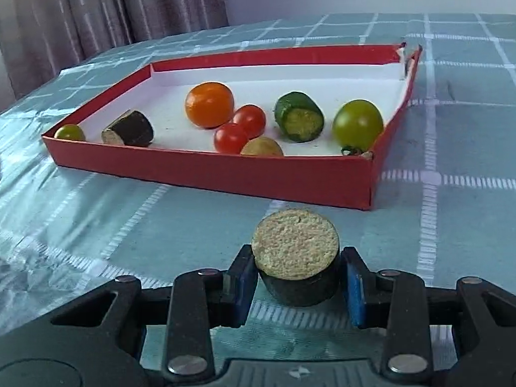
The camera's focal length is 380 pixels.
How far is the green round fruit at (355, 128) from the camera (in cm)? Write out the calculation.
Actual size ~ 3.5 cm
Edges: (342, 147), (372, 104)
Apparent size = sqrt((372 - 342)**2 + (147 - 104)**2) = 52 px
Depth = focal length * actual size / apparent size = 380 * 3.5 / 52 = 25.6 cm
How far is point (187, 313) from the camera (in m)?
0.073
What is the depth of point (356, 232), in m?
0.192
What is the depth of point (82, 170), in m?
0.302
